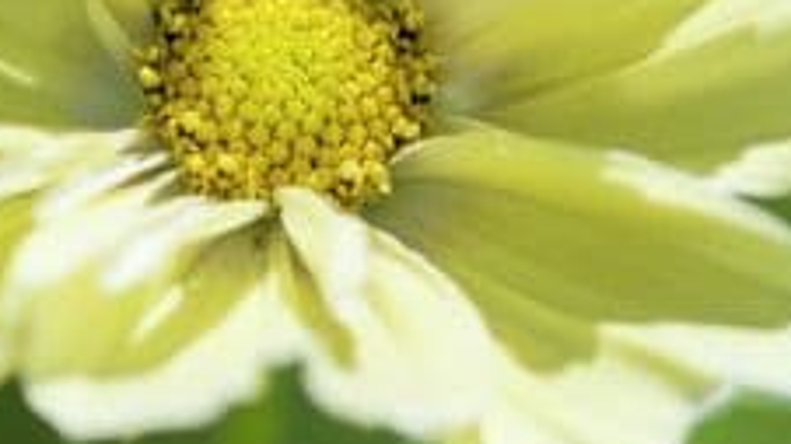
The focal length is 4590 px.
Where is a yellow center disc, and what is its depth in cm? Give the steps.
Position in the image: (288, 78)
Edge pixels: (138, 75), (435, 82)
Size in pixels = √((435 − 138)² + (82 − 75)²) = 297 px
Actual size ≈ 1.6 cm
Depth = focal length × actual size ÷ size in pixels = 4590 × 1.6 ÷ 297 = 24.7 cm
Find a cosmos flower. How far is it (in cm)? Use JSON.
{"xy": [302, 5], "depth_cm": 25.1}
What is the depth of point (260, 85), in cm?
24.8
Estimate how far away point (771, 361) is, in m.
0.23
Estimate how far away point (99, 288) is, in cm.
22.8
